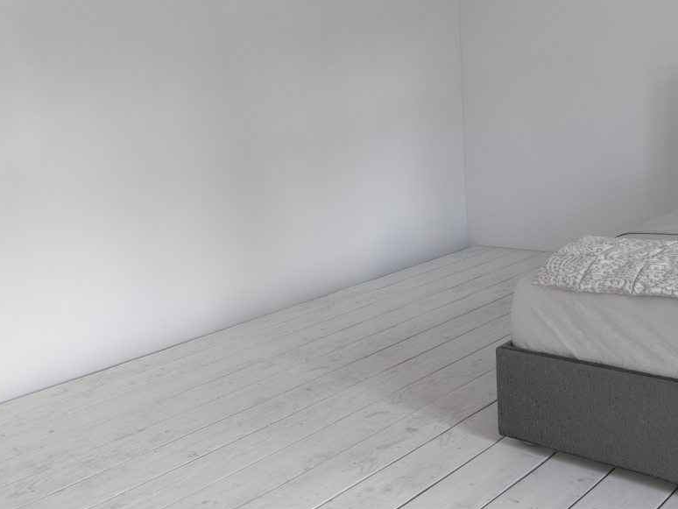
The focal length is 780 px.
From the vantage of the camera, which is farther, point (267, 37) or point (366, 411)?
point (267, 37)

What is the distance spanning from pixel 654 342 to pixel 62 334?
2.34 metres

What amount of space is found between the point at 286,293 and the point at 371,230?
0.75m

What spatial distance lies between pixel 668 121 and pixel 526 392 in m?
2.67

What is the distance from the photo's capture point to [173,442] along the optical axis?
255 centimetres

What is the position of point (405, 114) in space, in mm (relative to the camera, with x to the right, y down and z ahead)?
(403, -857, 4786)

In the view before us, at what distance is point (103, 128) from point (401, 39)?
2.10 m

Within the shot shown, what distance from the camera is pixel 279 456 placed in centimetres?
240

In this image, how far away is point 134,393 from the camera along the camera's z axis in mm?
3017

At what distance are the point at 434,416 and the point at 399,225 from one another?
2.34 metres

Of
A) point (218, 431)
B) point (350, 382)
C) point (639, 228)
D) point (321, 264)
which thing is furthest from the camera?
point (321, 264)

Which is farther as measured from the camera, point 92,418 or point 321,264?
point 321,264

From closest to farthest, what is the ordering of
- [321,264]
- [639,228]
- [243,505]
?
[243,505] < [639,228] < [321,264]

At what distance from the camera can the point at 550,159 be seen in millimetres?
4864

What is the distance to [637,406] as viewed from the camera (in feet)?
6.71

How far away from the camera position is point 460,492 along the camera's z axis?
83.4 inches

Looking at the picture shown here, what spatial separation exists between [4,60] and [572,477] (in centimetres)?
251

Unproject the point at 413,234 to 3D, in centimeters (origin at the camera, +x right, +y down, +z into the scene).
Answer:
(47, -13, 495)

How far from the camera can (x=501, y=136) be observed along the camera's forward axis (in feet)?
16.6

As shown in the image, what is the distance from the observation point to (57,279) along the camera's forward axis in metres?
3.21

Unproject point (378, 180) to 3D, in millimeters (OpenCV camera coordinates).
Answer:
(237, -444, 4657)

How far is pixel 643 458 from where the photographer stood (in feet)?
6.77

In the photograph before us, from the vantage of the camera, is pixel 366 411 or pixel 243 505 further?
pixel 366 411
